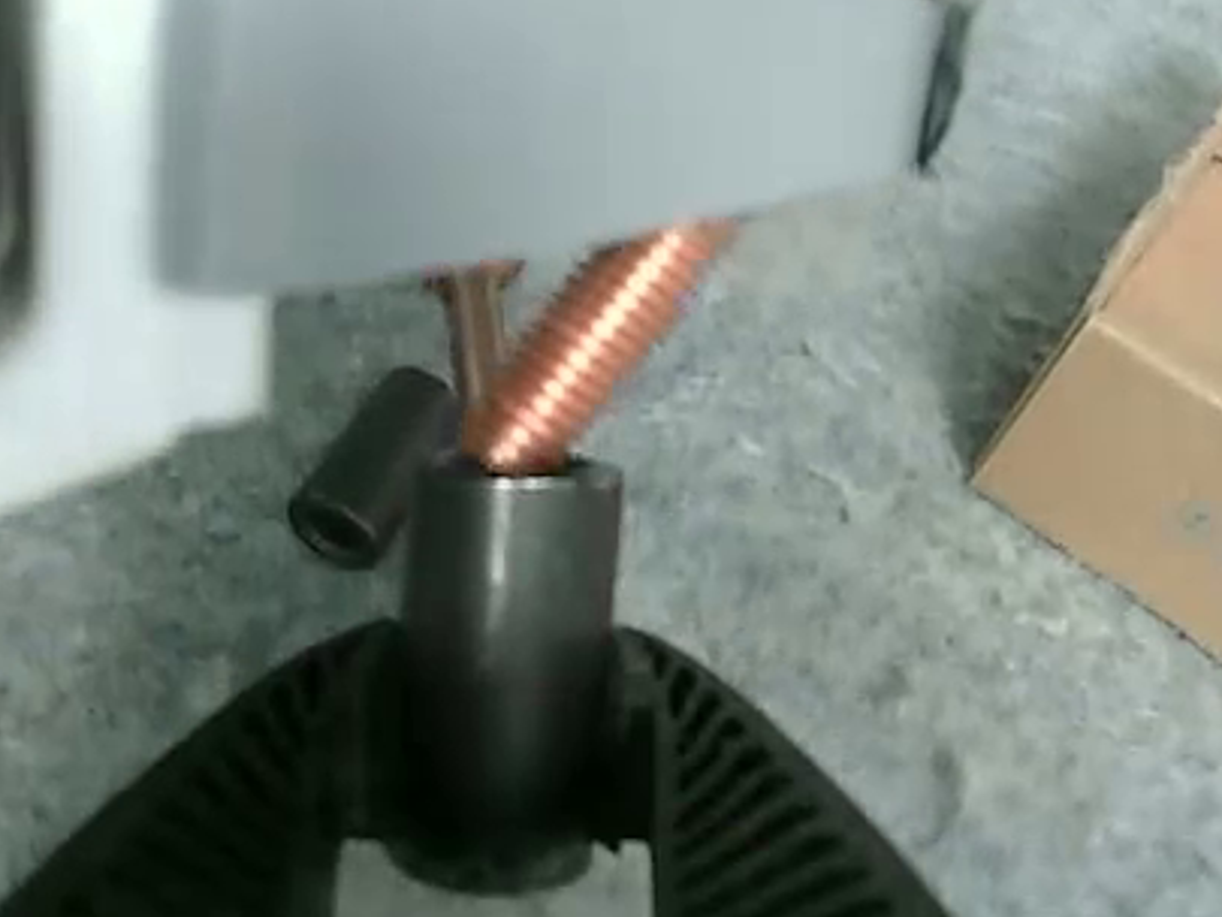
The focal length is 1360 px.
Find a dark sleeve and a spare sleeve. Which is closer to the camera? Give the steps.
Dark sleeve: at (514, 562), depth ≈ 11.6 cm
Spare sleeve: at (363, 490), depth ≈ 22.9 cm
Comparison: 11.6 < 22.9
Answer: dark sleeve
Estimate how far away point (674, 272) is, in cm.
12.0
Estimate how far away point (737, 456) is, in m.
0.264
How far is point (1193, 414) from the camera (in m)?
0.228
